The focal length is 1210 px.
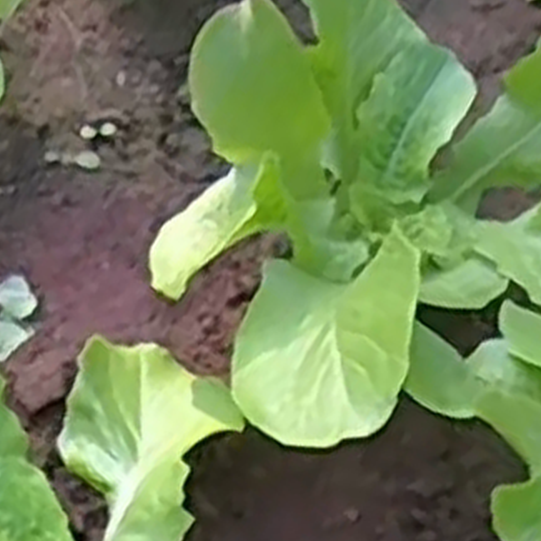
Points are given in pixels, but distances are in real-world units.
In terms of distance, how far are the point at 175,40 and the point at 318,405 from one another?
1.237ft

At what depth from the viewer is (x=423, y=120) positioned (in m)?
0.717

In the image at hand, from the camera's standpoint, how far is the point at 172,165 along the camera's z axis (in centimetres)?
79.1

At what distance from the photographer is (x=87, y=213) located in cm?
75.6

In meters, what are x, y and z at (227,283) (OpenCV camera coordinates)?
(-0.027, 0.008, 0.743)

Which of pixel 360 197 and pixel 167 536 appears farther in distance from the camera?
pixel 360 197

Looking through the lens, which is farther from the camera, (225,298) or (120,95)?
(120,95)

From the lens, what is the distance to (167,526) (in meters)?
0.567

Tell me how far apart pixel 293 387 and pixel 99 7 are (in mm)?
410

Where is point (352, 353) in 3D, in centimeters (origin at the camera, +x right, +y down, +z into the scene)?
(3.7, 3.8, 56.2)

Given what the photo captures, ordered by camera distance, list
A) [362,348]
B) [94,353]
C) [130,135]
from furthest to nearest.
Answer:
[130,135] > [94,353] > [362,348]

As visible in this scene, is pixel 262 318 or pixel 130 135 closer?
pixel 262 318

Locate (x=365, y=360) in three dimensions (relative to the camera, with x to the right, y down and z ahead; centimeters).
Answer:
(4.3, 4.1, 55.3)

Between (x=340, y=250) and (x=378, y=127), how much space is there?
7.5 cm

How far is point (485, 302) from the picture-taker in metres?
0.646

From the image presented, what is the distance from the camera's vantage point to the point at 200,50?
0.660 m

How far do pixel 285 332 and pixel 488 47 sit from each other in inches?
14.33

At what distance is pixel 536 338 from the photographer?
62.5 centimetres

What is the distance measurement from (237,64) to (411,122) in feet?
0.403

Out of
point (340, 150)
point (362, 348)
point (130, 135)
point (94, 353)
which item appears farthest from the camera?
point (130, 135)

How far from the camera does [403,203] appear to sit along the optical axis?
0.719m

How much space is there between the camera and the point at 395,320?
0.548 meters

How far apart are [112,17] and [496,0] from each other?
0.291 metres
